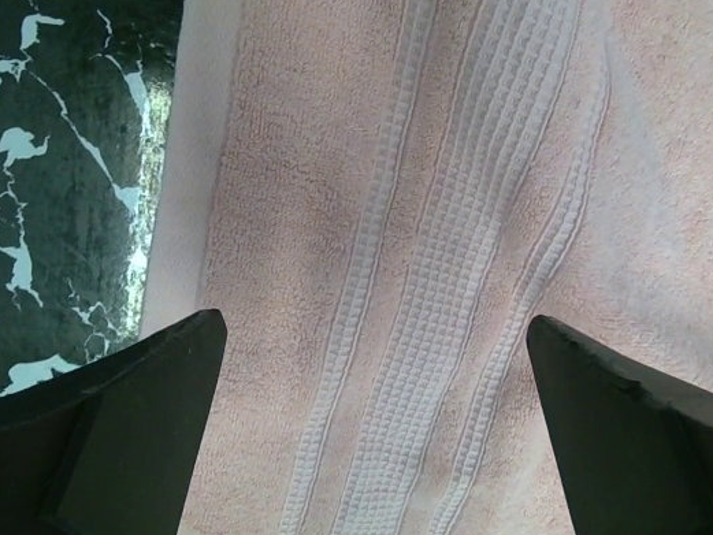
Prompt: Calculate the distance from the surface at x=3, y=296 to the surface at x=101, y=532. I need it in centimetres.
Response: Roughly 11.9 cm

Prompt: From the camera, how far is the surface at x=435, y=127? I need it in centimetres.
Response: Roughly 17.1 cm

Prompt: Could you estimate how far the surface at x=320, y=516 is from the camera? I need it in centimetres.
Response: Roughly 22.3 cm

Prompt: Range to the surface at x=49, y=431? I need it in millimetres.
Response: Roughly 75 mm

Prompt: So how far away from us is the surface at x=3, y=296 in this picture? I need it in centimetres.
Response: Roughly 17.7 cm

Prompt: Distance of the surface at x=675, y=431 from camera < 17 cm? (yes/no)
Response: Yes

